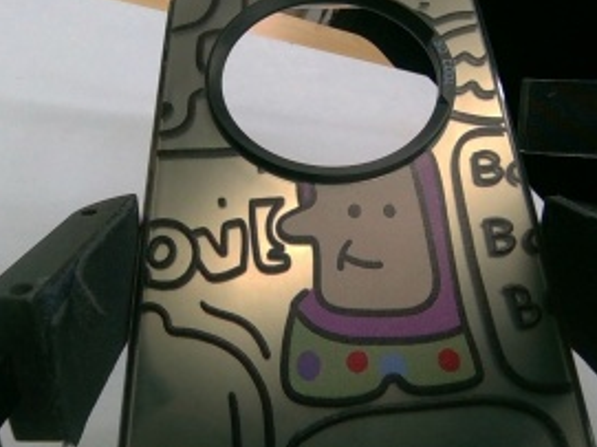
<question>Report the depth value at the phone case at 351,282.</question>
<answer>Somewhere near 8.5 cm.</answer>
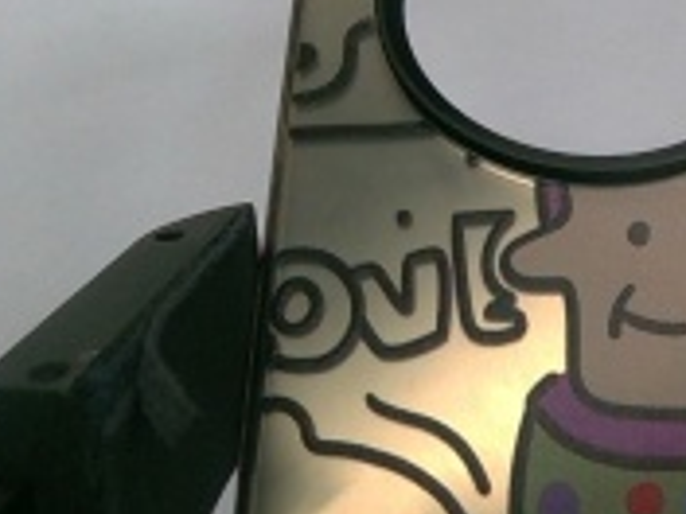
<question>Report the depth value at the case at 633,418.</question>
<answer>Somewhere near 7.7 cm.</answer>
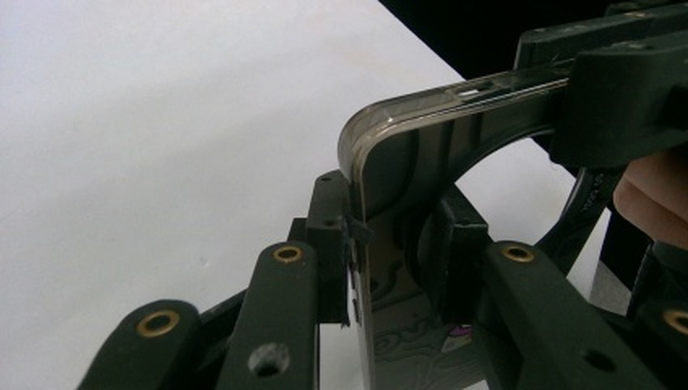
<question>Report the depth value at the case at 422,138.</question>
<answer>Somewhere near 7.5 cm.</answer>
